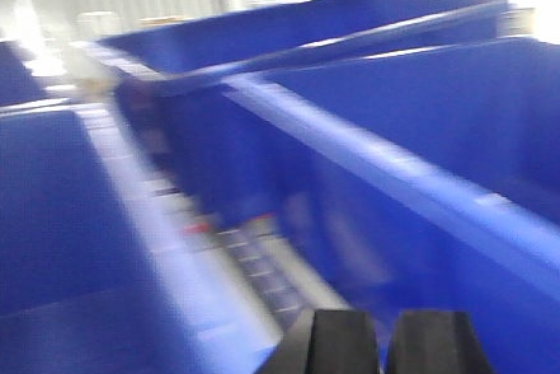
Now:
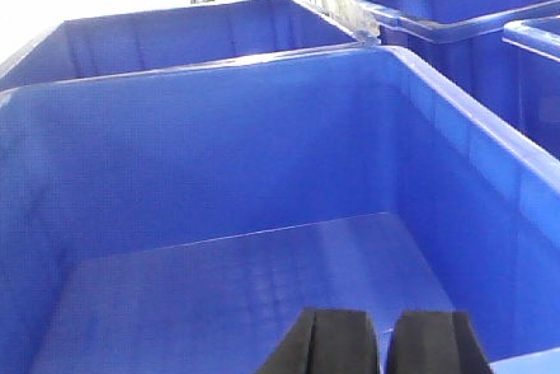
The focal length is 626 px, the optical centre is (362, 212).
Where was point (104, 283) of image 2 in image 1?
out of view
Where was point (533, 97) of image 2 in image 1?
[262, 154]
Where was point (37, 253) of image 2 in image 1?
out of view
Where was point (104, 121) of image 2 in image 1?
out of view
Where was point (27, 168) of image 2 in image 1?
out of view
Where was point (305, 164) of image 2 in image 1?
out of view
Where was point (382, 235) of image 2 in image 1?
[100, 319]
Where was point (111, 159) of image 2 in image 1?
out of view
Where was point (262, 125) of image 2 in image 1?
out of view
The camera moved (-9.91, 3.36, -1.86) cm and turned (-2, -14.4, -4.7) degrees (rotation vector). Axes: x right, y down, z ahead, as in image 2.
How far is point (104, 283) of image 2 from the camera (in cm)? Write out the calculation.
Same point in image 1: out of view, so can't triangulate
Depth: about 51.8 cm
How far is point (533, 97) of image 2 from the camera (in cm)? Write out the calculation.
Same point in image 1: (262, 154)
Lens distortion: small
With the camera's turn undone = (262, 154) rotated by (2, 14.4, 4.7) degrees = (426, 131)
Disparity in x = 426 - 533 = -107 px
Pixels from centre = 426 - 362 = 64 px
Depth = (focal length * move right - pixels from centre * move ahead) / disparity = (626 * (-9.91) - 64 * (-1.86)) / (-107) = (-6203.66 - (-119.04)) / (-107) = -6084.62 / (-107) = 56.9 cm
